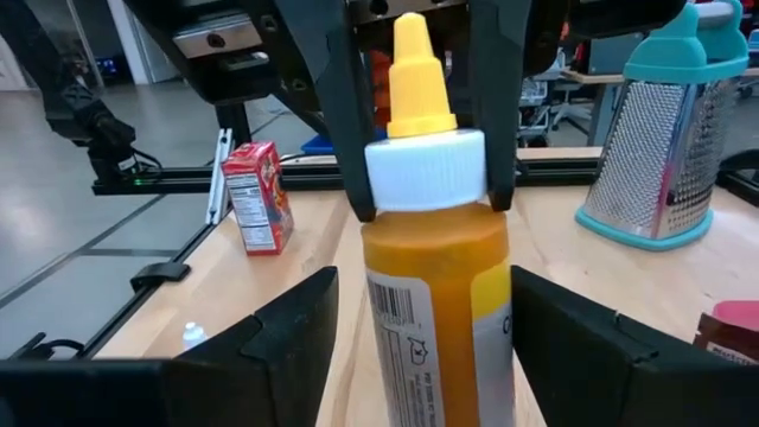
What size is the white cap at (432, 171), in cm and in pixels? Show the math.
True size ≈ 2.5 cm
Endpoints: (368, 180), (484, 165)
Size in pixels = √((484 − 368)² + (180 − 165)²) = 117 px
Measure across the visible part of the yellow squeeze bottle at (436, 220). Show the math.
True size ≈ 3.2 cm
Endpoints: (362, 225), (504, 217)
Size in pixels = √((504 − 362)² + (225 − 217)²) = 142 px
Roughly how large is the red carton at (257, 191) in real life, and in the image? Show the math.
True size ≈ 13.3 cm
Endpoints: (245, 143), (273, 254)
Size in pixels = √((273 − 245)² + (254 − 143)²) = 114 px
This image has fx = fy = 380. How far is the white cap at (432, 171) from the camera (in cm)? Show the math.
Distance from the camera = focal length × true size / size in pixels = 380 × 2.5 / 117 = 8.1 cm
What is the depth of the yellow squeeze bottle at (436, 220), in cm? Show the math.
Distance from the camera = focal length × true size / size in pixels = 380 × 3.2 / 142 = 8.6 cm
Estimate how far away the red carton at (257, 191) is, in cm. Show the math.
Distance from the camera = focal length × true size / size in pixels = 380 × 13.3 / 114 = 44.3 cm
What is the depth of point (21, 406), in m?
0.036
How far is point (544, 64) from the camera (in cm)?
13.3
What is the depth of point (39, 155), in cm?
380.4
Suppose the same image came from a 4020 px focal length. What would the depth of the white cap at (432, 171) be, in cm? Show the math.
Distance from the camera = focal length × true size / size in pixels = 4020 × 2.5 / 117 = 85.9 cm
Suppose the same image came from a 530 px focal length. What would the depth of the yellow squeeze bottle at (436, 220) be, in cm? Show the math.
Distance from the camera = focal length × true size / size in pixels = 530 × 3.2 / 142 = 11.9 cm
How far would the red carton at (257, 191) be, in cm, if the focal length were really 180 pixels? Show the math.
Distance from the camera = focal length × true size / size in pixels = 180 × 13.3 / 114 = 21.0 cm
